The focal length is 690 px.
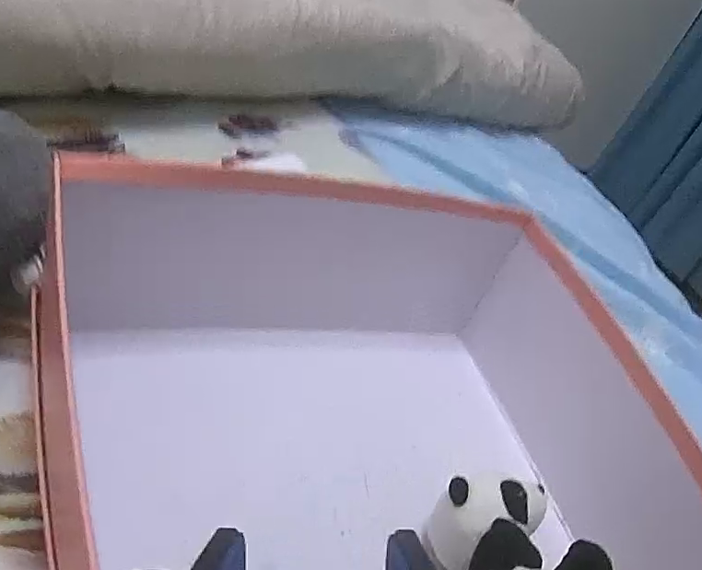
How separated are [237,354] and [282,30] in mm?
331

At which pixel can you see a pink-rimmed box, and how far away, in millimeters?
(281, 249), 403 millimeters

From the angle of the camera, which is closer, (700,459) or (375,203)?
(700,459)

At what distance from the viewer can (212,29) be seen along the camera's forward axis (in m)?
0.557

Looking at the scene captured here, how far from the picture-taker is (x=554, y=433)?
1.407 feet

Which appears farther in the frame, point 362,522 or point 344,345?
point 344,345

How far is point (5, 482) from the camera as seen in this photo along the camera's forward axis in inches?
11.79

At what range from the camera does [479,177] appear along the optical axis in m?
0.728

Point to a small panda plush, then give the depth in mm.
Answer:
[493,523], 323 mm

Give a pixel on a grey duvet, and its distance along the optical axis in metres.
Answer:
(208, 8), 0.554 metres

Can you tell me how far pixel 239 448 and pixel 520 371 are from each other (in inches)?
7.95

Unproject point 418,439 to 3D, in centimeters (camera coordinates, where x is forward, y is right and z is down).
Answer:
(42.6, 4.3, 9.7)

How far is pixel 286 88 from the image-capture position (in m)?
0.662

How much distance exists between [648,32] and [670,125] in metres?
0.343

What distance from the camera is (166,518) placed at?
1.049 ft

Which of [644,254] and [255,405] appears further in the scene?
[644,254]

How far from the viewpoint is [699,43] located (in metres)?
2.038

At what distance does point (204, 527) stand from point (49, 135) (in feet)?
1.175

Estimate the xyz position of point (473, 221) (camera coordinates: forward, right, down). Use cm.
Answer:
(44.5, 7.9, -4.2)

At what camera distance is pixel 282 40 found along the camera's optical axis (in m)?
0.605
